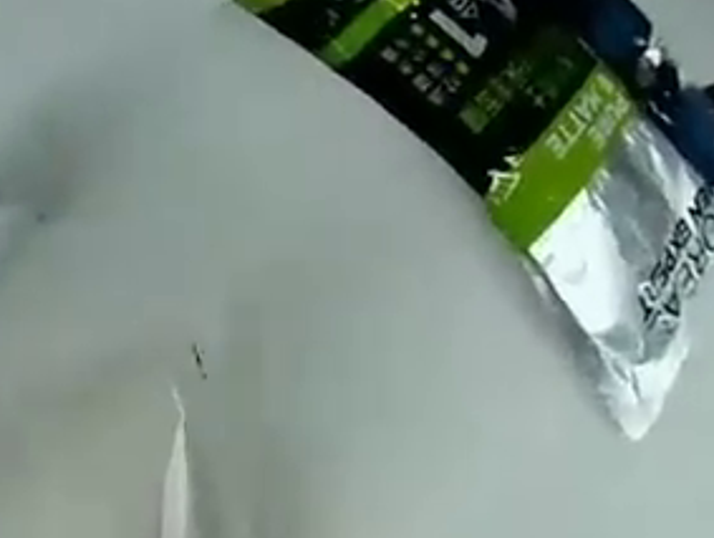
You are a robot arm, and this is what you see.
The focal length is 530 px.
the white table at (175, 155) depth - 4.5 inches
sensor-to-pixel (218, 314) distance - 4.4 inches
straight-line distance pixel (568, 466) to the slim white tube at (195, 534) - 3.9 inches
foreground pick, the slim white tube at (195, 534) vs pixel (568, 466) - The slim white tube at (195, 534)
